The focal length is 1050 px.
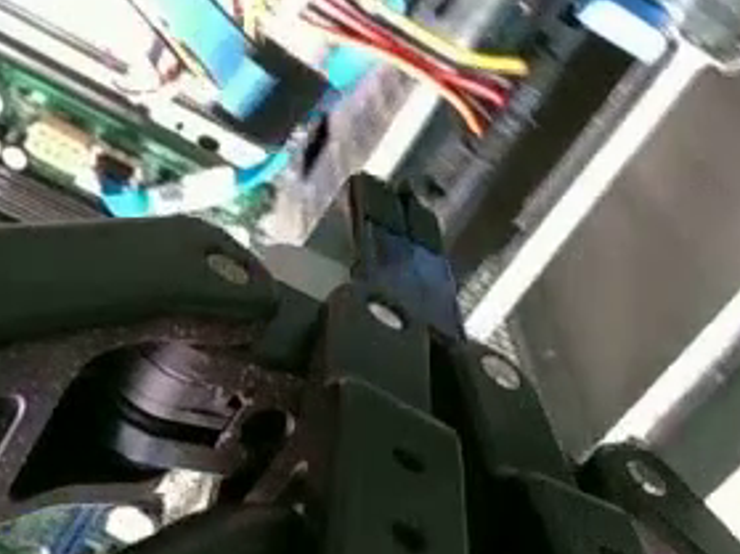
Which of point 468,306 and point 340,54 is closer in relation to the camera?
point 468,306

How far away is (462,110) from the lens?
0.690ft

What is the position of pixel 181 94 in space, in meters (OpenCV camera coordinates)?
(-0.065, -0.063, 0.361)

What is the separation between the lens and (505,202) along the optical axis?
0.742 ft

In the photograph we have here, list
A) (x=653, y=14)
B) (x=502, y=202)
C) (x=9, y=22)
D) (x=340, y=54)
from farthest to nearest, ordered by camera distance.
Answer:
(x=9, y=22)
(x=340, y=54)
(x=502, y=202)
(x=653, y=14)

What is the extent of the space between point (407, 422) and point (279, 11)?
0.118m

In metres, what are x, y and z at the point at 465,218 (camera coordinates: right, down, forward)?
(0.020, -0.012, 0.227)

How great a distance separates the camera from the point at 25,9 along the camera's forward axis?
13.58 inches

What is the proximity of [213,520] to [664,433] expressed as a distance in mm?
171

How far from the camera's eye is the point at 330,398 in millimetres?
98

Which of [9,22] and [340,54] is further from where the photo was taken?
[9,22]

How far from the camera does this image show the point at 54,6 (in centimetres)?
34.5

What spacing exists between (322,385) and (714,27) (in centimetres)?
14.1

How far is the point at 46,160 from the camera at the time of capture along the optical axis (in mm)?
351

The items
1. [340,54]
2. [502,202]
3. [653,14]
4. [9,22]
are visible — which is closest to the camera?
[653,14]

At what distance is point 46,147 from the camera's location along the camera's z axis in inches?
13.66

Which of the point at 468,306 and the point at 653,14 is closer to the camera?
the point at 653,14

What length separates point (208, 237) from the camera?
0.384ft

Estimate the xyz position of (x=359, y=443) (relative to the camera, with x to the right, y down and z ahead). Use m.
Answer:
(-0.001, 0.015, 0.091)

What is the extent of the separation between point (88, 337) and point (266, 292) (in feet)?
0.085

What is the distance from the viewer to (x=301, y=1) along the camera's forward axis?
19.4 cm

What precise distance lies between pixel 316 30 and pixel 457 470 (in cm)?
12.7
